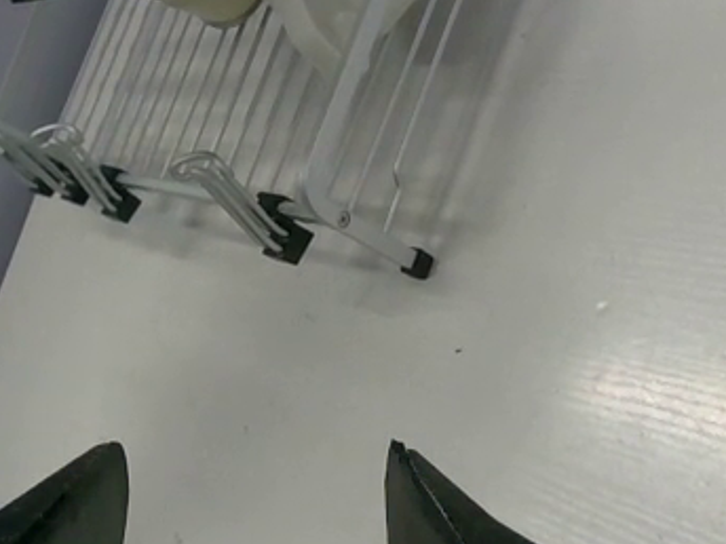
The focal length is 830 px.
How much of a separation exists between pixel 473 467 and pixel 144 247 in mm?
351

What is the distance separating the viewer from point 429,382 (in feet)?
1.364

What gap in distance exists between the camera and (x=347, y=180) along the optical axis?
50.8cm

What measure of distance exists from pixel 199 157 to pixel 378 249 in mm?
98

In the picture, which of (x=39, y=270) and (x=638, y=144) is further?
(x=39, y=270)

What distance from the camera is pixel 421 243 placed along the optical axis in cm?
45.2

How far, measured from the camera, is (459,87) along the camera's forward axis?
18.67 inches

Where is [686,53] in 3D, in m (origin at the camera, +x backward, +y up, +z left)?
(-0.391, 0.095, -0.141)

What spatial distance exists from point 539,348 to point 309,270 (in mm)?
167

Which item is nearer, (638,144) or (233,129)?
(638,144)

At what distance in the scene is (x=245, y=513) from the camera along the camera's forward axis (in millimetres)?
464

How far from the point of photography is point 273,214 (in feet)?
1.404

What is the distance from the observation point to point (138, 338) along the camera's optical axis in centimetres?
59.7

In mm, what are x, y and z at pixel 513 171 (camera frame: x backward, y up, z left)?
(-430, 49, -74)

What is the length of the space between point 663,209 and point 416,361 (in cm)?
13.5

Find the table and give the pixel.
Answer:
(256, 462)

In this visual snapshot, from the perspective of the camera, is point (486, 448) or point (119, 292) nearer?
point (486, 448)

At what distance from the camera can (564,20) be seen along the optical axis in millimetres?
444
